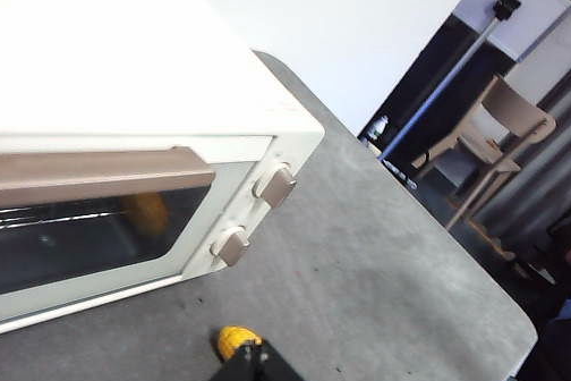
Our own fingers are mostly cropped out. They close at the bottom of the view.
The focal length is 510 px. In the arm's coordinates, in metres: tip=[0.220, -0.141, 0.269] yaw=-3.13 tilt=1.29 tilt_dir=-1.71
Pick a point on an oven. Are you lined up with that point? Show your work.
Oven: at (54, 118)
Spot straight below the gripper: below the image
Gap right in the image ≈ -0.083 m
Gap up in the image ≈ 0.147 m
Image right, in the arm's axes = (cos(yaw), sin(yaw)) = (cos(-3.13), sin(-3.13)) = (-1.000, -0.012)
Image up, in the arm's axes = (-sin(yaw), cos(yaw)) = (0.012, -1.000)
Move = gap right * image right + gap up * image up = -0.083 * (-1.000, -0.012) + 0.147 * (0.012, -1.000) = (0.085, -0.146) m
New position = tip + move = (0.220, -0.141) + (0.085, -0.146) = (0.305, -0.287) m
Distance to move = sqrt(0.085^2 + (-0.146)^2) = 0.169 m
Lined up (within 0.02 m)? 0.169 >= 0.02, so no
